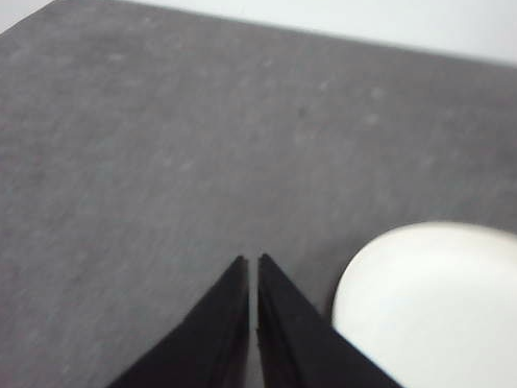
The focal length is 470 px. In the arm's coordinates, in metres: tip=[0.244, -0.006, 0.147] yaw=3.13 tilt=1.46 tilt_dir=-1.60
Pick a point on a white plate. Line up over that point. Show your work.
White plate: at (460, 317)
Spot straight below the gripper: below the image
Gap right in the image: about 0.144 m
Gap up in the image: about 0.114 m
Image right, in the arm's axes = (cos(yaw), sin(yaw)) = (cos(3.13), sin(3.13)) = (-1.000, 0.012)
Image up, in the arm's axes = (-sin(yaw), cos(yaw)) = (-0.012, -1.000)
Move = gap right * image right + gap up * image up = 0.144 * (-1.000, 0.012) + 0.114 * (-0.012, -1.000) = (-0.145, -0.112) m
Goal = tip + move = (0.244, -0.006) + (-0.145, -0.112) = (0.099, -0.118) m
Length of the move = sqrt((-0.145)^2 + (-0.112)^2) = 0.183 m
Lined up before the move (within 0.02 m)? 0.183 >= 0.02, so no
